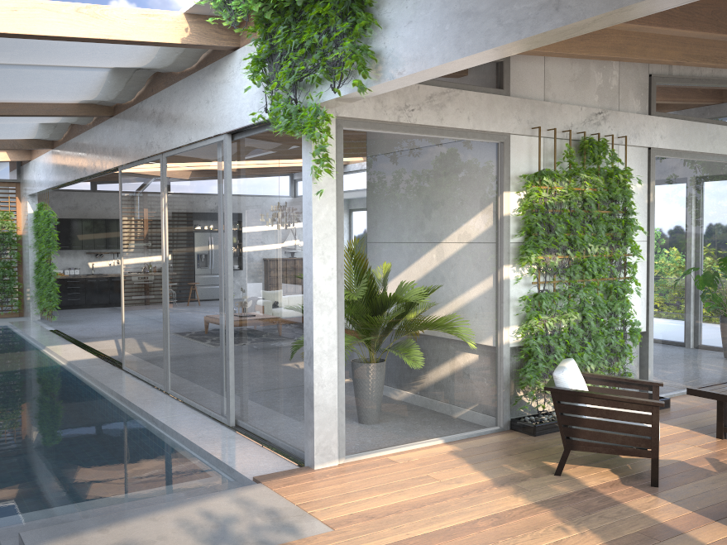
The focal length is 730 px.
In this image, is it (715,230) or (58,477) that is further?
(715,230)

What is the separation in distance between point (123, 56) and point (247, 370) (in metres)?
3.18

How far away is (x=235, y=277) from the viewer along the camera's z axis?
6.87 meters

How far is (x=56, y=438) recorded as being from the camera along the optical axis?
6704 millimetres

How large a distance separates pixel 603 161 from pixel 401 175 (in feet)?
7.41

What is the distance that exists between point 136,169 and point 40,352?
444 centimetres

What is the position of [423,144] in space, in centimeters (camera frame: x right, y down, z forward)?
(49, -105, 603)

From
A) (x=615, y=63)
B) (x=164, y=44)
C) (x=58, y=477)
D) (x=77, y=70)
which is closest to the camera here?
(x=58, y=477)

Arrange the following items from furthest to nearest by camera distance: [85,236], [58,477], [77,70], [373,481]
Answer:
[85,236] → [77,70] → [58,477] → [373,481]

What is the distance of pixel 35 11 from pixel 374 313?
11.4 ft

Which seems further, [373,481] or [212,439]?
[212,439]

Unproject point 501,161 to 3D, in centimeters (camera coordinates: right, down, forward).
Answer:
(122, -98, 650)

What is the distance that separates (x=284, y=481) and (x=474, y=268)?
2445 millimetres

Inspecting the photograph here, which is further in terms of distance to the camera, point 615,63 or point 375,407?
point 615,63

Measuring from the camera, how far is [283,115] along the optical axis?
549 cm

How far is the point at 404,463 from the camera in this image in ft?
18.5

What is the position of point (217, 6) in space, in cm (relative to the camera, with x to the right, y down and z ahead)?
(-111, -202, 552)

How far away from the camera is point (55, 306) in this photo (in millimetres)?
14968

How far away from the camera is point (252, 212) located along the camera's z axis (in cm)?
651

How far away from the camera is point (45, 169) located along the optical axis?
14.1m

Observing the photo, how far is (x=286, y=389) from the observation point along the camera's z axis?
606cm

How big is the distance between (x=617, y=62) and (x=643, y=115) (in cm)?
61

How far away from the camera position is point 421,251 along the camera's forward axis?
6.06 meters
